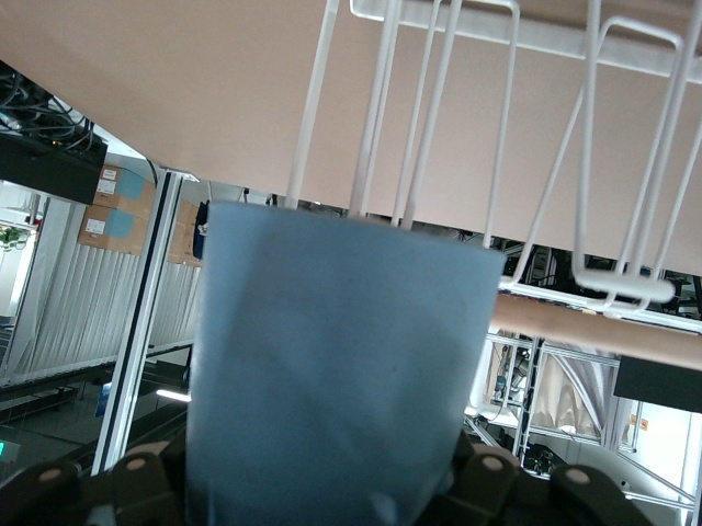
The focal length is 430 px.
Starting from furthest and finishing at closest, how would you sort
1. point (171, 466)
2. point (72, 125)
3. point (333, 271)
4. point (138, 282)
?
1. point (138, 282)
2. point (72, 125)
3. point (171, 466)
4. point (333, 271)

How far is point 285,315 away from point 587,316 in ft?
0.426

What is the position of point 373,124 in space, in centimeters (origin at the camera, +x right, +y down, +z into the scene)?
(1.6, -12.2, 36.1)

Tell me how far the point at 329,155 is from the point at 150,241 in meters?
0.491

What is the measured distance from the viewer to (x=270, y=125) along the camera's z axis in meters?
0.504

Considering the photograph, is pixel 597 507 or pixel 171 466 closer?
pixel 597 507

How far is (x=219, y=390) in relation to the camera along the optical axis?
0.101 metres

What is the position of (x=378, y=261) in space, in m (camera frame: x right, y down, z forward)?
(0.005, -0.001, 0.092)

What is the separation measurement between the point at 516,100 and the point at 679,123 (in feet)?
0.395

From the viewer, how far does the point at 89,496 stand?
9.8 centimetres

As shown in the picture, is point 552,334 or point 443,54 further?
point 443,54

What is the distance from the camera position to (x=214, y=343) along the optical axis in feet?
0.328

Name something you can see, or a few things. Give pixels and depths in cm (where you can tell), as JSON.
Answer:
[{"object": "dowel", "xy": [592, 328], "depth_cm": 16.6}, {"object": "cup", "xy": [329, 374], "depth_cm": 9.7}, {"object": "white looped prongs", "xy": [585, 164]}]

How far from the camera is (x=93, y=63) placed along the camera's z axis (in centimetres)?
42.7

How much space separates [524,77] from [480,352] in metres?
0.266

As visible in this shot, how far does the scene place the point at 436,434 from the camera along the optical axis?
0.106 meters

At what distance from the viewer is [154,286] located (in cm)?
86.2

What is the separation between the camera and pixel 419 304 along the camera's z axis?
0.096 meters
